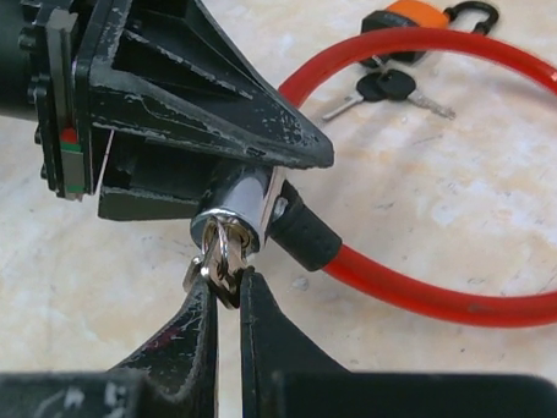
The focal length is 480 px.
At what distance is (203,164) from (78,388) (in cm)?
15.5

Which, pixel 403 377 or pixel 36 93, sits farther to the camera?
pixel 36 93

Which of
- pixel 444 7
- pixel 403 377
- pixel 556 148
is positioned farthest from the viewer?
pixel 444 7

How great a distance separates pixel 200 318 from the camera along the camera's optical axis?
0.102m

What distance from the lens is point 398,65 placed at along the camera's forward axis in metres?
0.336

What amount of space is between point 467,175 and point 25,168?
0.291 meters

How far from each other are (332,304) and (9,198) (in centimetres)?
22.9

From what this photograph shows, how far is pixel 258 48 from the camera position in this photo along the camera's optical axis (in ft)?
1.216

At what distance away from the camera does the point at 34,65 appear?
139 mm

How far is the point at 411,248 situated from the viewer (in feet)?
0.832

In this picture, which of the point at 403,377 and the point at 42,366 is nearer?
the point at 403,377

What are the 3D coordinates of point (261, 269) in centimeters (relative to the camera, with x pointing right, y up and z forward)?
(-1.0, -3.3, 25.7)

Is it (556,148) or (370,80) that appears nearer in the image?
(556,148)

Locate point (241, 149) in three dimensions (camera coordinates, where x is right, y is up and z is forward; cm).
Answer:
(-1.2, 1.9, 15.5)

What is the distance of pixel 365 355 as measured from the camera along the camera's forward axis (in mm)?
224

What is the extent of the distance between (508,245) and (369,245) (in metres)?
0.069

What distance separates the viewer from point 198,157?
18.5cm

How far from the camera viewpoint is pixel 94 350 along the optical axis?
9.55 inches

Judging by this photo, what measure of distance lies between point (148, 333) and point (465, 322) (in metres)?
0.152

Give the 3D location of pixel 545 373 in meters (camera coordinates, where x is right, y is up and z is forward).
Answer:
(0.114, -0.071, 0.210)

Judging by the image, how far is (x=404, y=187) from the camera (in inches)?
10.89

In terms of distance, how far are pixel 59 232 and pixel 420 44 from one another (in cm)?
24.3

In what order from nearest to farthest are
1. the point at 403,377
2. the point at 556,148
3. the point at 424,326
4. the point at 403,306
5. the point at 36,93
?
the point at 403,377
the point at 36,93
the point at 403,306
the point at 424,326
the point at 556,148
